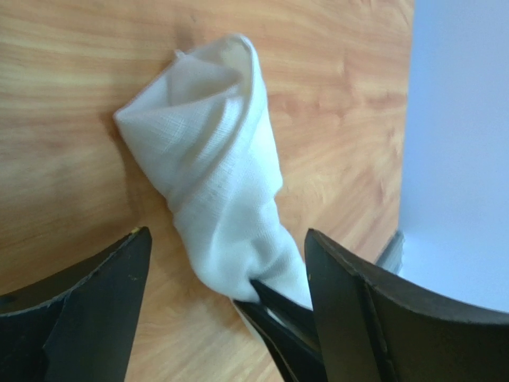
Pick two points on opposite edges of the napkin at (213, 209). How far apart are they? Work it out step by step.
Physical span ≈ 13.2 cm
Edge pixels: (178, 52), (233, 299)
Span in the image = √((233 - 178)² + (299 - 52)²) = 253 px
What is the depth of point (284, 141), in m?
0.262
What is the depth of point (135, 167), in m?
0.153
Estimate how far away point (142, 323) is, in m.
0.167
